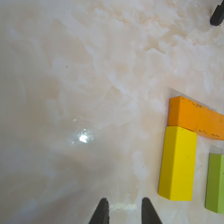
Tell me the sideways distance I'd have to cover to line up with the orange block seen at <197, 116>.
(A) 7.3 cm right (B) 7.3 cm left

(A) 7.3 cm right

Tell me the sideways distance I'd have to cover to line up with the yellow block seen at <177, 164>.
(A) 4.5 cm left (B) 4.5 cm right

(B) 4.5 cm right

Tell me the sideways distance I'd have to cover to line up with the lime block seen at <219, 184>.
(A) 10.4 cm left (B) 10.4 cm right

(B) 10.4 cm right

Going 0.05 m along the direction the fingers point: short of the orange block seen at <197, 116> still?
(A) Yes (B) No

(A) Yes

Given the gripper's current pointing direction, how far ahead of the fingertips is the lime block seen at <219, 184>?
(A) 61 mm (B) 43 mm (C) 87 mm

(A) 61 mm

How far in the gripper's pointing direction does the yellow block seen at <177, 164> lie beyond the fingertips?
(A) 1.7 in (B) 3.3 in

(A) 1.7 in

